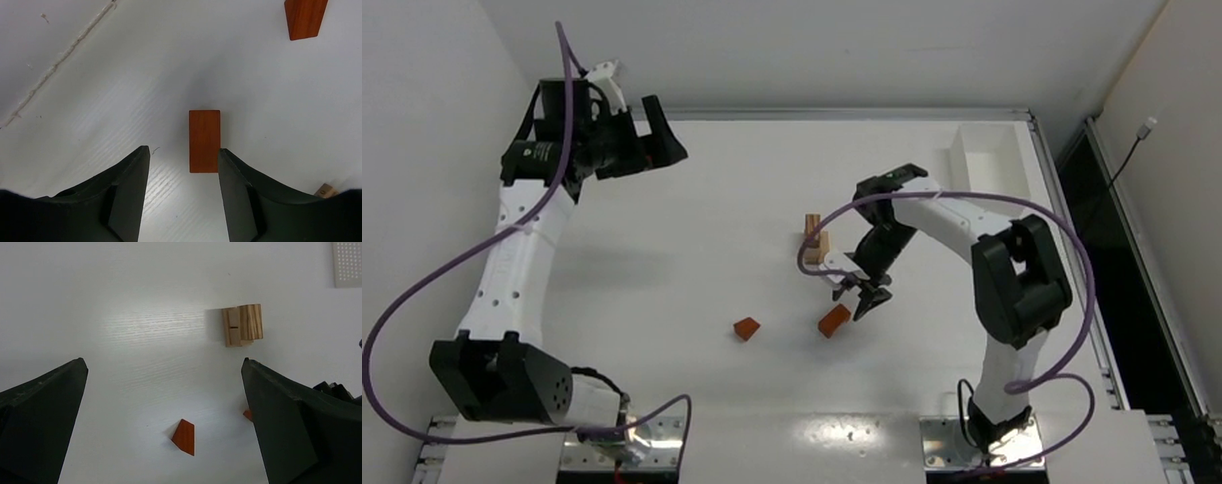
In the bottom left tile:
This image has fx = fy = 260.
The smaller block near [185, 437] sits 445 mm from the camera.
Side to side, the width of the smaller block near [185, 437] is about 39 mm.
